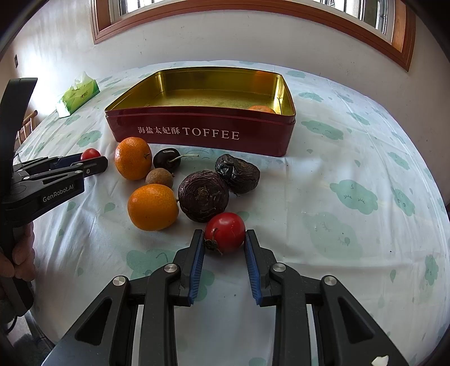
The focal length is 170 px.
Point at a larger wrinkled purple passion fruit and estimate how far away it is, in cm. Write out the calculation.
Location: (203, 196)
Endpoints: (181, 208), (225, 181)
Size in the image = sqrt((225 - 181)**2 + (208 - 181)**2) = 52 px
True size ~ 3.8 cm
Distance from the camera = focal length * true size / size in the image = 170 * 3.8 / 52 = 12.4 cm
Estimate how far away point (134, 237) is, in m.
0.127
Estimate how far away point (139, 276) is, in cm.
10.8
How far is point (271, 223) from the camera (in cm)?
13.5
